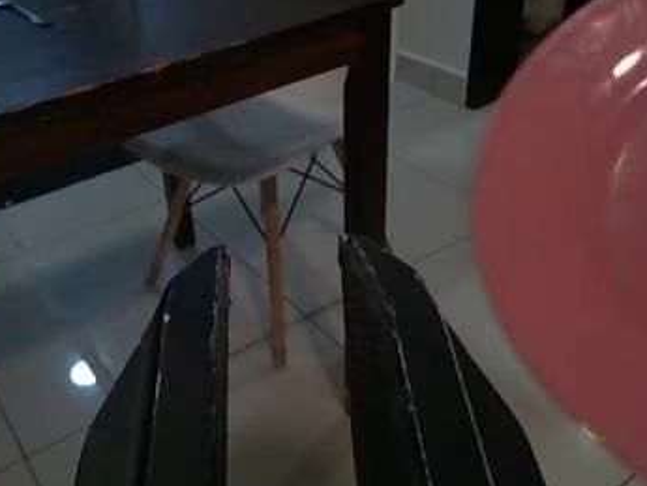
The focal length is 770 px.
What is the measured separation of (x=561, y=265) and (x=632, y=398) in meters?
0.051

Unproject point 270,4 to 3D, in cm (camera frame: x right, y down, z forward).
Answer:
(-5.8, -26.3, 82.2)

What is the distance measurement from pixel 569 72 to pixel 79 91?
48.3 cm

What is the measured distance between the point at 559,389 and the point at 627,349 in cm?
2.4

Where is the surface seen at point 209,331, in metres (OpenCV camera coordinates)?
(-0.014, 0.010, 0.090)

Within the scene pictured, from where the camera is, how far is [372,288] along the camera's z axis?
3.70 inches

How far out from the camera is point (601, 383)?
225mm

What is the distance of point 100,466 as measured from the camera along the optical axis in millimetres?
77

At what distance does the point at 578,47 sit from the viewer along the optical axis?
26.2 cm

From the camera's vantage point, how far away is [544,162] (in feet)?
0.869

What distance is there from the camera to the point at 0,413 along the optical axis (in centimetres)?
109.8

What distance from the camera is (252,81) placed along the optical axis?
76.6 centimetres

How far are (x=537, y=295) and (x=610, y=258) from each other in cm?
2.7

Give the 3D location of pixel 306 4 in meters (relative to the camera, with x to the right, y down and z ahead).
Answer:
(-0.019, -0.261, 0.820)

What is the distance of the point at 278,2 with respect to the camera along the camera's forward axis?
827mm

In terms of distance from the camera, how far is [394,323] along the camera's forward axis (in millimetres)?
88

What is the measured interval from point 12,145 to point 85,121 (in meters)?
0.069
